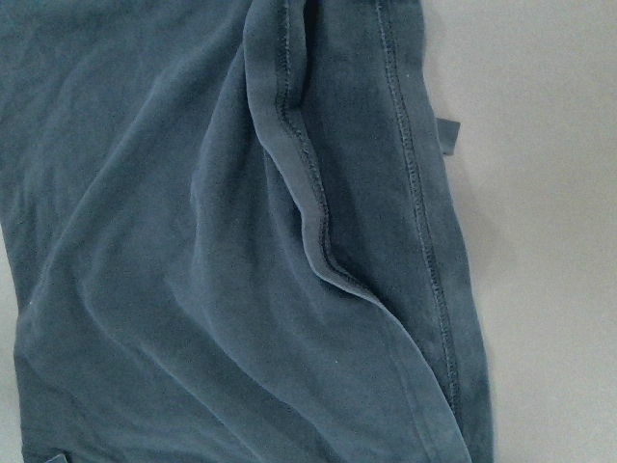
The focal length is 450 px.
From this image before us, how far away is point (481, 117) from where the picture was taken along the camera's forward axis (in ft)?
0.717

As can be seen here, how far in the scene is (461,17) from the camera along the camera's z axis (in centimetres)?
21.4

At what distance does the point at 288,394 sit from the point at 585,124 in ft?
0.701

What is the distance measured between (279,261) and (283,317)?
0.035 metres

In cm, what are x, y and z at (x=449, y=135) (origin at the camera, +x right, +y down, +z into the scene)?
(7.1, -4.8, 22.6)

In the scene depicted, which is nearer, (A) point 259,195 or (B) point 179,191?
(A) point 259,195

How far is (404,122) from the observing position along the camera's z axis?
0.230 meters

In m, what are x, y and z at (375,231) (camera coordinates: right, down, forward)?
(0.036, 0.001, 0.245)

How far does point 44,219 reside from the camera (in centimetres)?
34.3

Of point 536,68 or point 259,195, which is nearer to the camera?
point 536,68

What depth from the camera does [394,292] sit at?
24.7cm

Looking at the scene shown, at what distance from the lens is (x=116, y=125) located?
299mm

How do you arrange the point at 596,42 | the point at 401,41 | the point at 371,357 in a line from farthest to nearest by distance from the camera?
the point at 371,357, the point at 401,41, the point at 596,42

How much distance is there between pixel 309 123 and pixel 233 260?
0.317 feet

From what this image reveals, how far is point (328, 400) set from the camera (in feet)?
0.864

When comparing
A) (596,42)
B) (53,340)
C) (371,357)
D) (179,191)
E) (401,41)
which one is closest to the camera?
(596,42)

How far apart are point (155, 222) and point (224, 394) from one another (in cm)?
12.4

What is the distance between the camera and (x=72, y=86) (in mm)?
310

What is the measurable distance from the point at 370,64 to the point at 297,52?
3.9 centimetres

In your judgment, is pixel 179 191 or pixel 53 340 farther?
pixel 53 340

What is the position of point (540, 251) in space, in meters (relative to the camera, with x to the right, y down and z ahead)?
(0.113, 0.010, 0.219)

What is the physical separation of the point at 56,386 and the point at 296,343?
0.773 ft

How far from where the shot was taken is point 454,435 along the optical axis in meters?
0.241
